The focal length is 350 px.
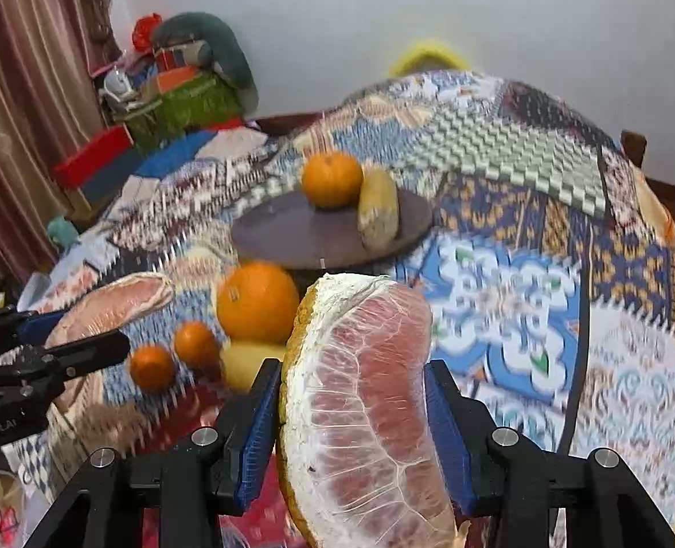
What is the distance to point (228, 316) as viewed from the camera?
23.8cm

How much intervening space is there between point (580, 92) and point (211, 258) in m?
1.448

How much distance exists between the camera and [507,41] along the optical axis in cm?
101.6

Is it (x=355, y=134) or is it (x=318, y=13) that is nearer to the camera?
(x=355, y=134)

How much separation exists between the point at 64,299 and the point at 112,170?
2.651 ft

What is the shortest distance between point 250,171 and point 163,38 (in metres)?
1.555

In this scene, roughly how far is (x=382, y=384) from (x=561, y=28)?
1452mm

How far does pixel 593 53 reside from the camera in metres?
0.873

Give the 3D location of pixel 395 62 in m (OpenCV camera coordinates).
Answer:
(0.231, -0.878, 1.269)

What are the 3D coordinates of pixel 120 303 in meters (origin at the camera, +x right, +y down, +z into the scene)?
(-0.113, 0.015, 0.160)

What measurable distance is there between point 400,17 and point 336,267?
132.5 centimetres

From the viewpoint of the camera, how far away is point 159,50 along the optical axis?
1347 millimetres

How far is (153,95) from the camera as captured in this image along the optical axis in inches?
50.87

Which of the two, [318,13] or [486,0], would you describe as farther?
[318,13]

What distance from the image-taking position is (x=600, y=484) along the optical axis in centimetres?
5.1

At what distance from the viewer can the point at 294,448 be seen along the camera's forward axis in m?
0.090

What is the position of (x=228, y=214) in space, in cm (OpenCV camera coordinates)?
(-12.3, -6.7, 38.4)

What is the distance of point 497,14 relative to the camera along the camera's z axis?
952 millimetres

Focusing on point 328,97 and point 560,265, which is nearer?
point 560,265

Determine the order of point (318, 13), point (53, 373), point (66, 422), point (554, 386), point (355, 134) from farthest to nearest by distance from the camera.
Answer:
point (318, 13) > point (355, 134) > point (66, 422) > point (554, 386) > point (53, 373)

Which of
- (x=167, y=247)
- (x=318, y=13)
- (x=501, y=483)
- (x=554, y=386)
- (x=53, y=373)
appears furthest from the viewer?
(x=318, y=13)

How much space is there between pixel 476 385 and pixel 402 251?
0.436ft

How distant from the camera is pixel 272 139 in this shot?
1.022 metres
